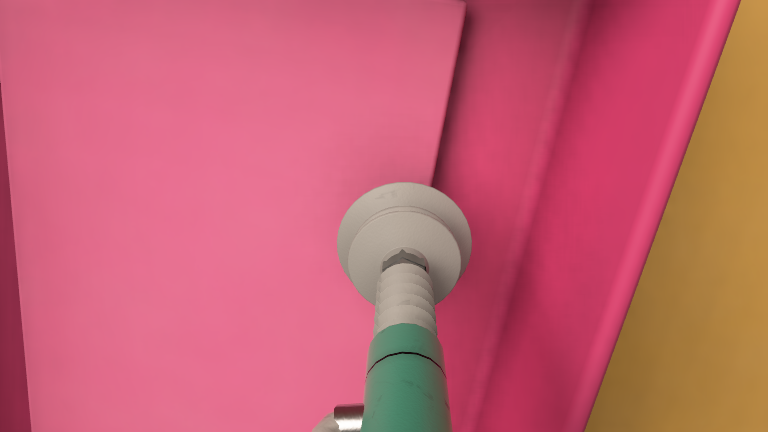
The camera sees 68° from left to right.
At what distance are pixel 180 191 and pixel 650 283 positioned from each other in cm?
20.1

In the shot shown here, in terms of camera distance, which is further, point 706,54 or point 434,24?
point 434,24

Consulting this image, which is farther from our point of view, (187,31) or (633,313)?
(633,313)

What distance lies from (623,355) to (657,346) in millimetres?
16

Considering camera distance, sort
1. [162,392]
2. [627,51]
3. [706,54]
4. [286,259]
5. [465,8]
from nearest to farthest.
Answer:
[706,54]
[627,51]
[465,8]
[286,259]
[162,392]

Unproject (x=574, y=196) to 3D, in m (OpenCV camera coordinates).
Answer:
(0.062, -0.006, 0.187)

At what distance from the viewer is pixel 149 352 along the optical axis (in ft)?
0.804

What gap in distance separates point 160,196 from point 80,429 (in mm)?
125

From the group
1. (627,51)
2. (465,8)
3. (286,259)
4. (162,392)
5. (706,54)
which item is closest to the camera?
(706,54)

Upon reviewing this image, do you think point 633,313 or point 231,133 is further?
point 633,313

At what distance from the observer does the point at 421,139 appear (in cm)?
20.9

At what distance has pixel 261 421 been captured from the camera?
258 mm

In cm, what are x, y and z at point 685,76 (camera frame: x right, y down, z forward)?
(6.9, -3.2, 13.2)

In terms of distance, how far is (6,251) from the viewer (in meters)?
0.240

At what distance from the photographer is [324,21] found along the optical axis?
19.5cm

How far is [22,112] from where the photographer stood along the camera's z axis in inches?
8.16

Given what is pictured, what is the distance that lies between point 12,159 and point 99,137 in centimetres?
3.5

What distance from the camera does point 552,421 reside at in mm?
177

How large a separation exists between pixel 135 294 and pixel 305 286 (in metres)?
0.070

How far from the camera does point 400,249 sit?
0.171 metres

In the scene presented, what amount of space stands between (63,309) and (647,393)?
265 mm

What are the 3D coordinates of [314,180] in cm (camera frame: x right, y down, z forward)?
(-2.6, -1.3, 21.6)

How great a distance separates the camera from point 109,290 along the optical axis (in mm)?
234
